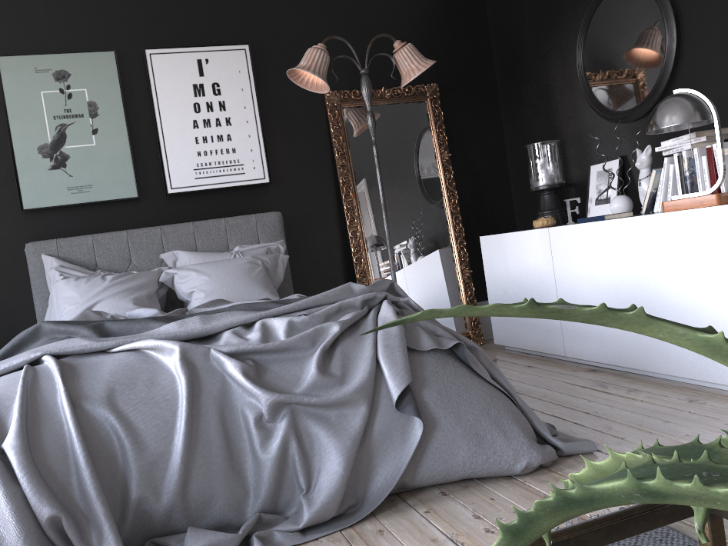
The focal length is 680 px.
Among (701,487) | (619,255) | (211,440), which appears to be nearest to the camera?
(701,487)

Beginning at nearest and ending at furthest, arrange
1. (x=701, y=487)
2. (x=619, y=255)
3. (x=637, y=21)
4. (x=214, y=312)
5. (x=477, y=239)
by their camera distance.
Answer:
(x=701, y=487) → (x=214, y=312) → (x=619, y=255) → (x=637, y=21) → (x=477, y=239)

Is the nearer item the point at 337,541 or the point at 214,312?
the point at 337,541

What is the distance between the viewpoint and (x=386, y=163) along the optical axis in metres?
5.50

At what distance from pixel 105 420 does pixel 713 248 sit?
8.86ft

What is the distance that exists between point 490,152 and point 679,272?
276 centimetres

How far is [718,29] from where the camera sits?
12.2ft

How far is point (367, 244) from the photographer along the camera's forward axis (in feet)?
17.7

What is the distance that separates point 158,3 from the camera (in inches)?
198

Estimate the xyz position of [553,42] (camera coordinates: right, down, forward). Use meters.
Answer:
(1.41, -1.71, 5.09)

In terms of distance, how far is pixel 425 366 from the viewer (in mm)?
2647

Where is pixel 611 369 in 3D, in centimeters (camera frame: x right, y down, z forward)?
(148, 58, 407)

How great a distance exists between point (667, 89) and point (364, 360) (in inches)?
110

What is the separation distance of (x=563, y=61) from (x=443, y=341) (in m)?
3.11

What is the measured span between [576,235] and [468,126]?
2.03 metres

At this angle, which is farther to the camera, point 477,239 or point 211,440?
point 477,239

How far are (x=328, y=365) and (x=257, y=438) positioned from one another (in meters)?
0.38

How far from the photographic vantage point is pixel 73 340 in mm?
2770

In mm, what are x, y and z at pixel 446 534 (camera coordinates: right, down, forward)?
(261, 830, 2153)

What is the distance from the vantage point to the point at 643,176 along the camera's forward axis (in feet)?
13.0

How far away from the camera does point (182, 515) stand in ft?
7.39

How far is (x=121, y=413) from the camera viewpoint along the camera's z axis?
91.5 inches

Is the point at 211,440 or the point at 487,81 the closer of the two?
the point at 211,440
